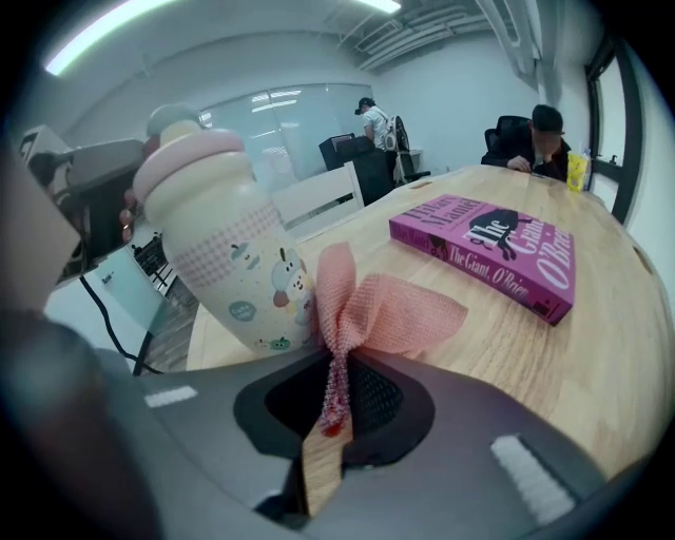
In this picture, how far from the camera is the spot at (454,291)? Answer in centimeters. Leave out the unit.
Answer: 13.9
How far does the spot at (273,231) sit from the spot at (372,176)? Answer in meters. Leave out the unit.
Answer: 1.411
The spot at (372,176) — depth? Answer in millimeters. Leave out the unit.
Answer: 1232
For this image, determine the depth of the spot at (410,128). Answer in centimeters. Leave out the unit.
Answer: 244.2
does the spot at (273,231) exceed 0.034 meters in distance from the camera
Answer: yes
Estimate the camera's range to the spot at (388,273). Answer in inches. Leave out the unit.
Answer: 7.4
